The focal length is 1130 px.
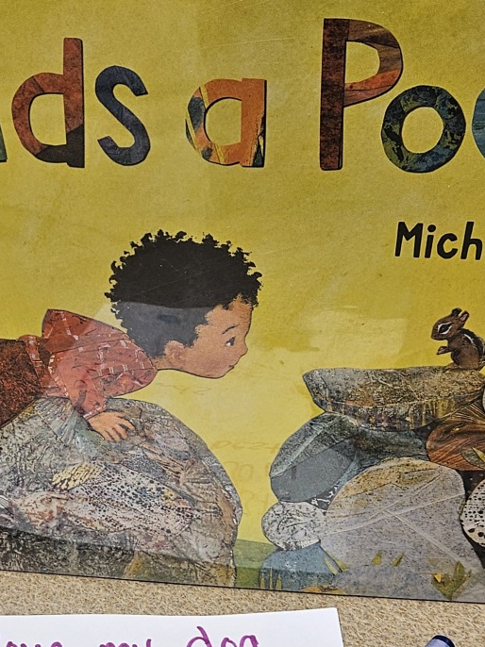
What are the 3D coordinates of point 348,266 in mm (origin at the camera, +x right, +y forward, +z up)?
(41, 452, 21)

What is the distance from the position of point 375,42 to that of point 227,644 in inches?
10.1

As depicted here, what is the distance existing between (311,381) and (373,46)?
0.44ft

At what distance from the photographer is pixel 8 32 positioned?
1.37 feet

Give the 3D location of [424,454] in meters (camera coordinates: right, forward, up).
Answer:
(0.08, 0.49, -0.06)

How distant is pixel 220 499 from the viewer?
51cm

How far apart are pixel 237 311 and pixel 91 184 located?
3.0 inches

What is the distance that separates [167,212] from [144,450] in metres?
0.11

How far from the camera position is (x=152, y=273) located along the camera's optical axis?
1.50 ft

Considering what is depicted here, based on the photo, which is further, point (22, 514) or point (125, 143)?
point (22, 514)

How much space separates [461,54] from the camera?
1.36 ft

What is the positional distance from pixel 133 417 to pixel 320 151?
0.14 metres

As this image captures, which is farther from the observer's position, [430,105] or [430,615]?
[430,615]

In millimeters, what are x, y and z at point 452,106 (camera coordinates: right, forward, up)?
(74, 424, 76)

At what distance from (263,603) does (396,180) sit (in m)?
0.21

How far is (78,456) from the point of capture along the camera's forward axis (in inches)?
19.6

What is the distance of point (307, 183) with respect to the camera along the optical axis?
44 centimetres

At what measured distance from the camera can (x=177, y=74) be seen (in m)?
0.42

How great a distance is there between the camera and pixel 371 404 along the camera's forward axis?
0.48 metres

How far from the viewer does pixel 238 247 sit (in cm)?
45
